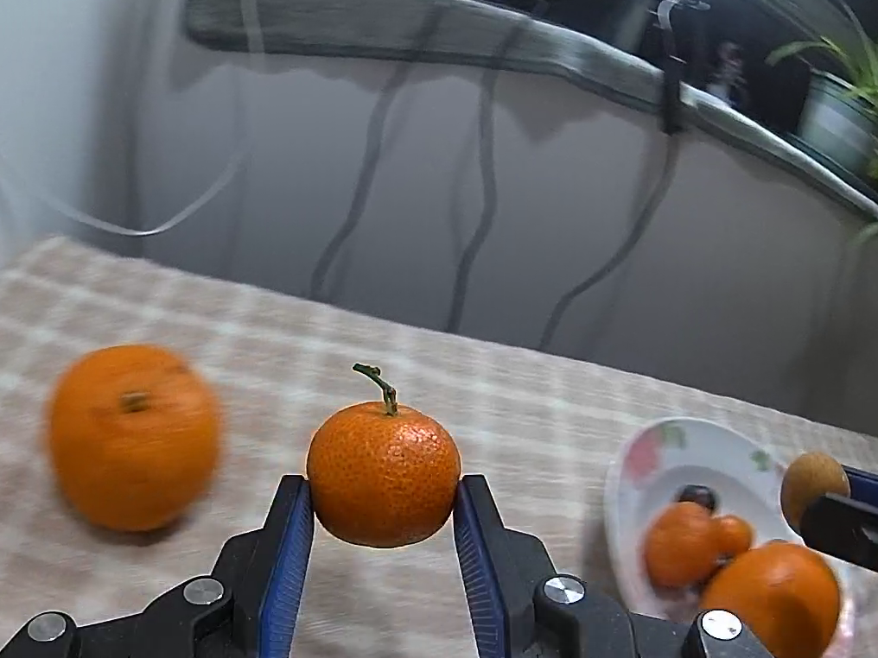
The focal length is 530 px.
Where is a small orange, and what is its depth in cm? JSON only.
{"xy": [382, 476], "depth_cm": 10.7}
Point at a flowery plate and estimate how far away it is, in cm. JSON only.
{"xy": [645, 471], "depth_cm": 23.9}
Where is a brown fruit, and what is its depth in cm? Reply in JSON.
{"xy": [812, 477], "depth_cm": 12.3}
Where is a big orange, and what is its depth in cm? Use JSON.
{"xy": [131, 437], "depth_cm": 16.2}
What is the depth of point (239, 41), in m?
0.362
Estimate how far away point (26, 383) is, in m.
0.219
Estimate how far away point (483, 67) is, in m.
0.379
